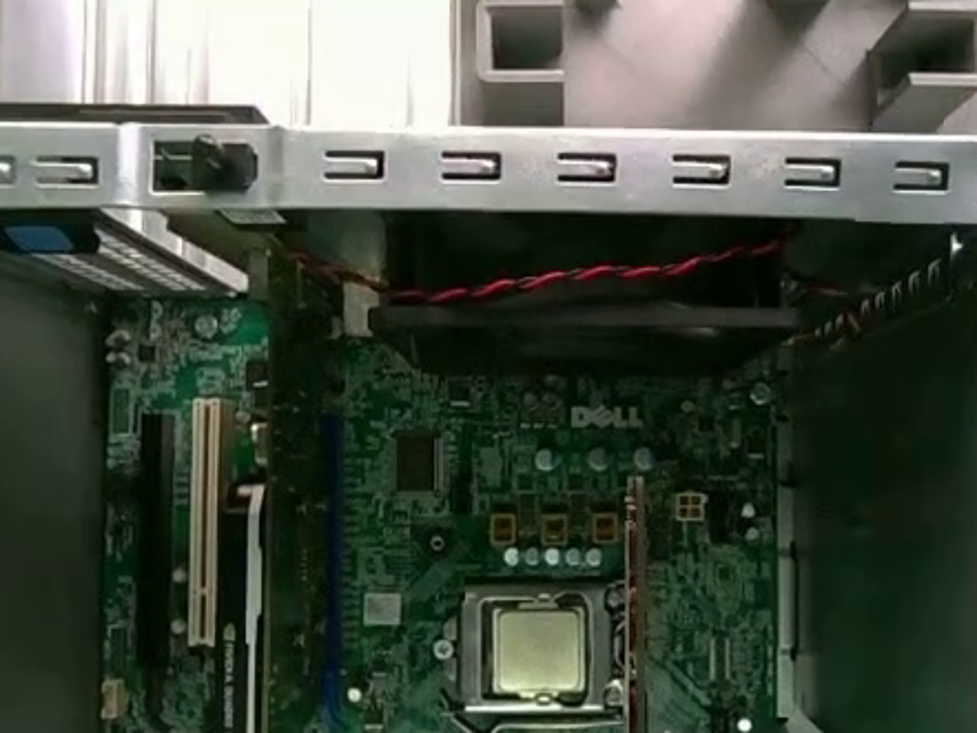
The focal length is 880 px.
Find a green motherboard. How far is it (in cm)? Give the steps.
Position in the image: (364, 545)
Edges: (104, 624), (775, 610)
Span in pixels = √((775 - 104)² + (624 - 610)²) = 671 px
True span ≈ 24.3 cm
Distance = focal length × true span / span in pixels = 880 × 24.3 / 671 = 31.9 cm
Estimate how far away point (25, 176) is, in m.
0.16
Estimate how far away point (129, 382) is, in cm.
31.7
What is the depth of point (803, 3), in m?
0.34
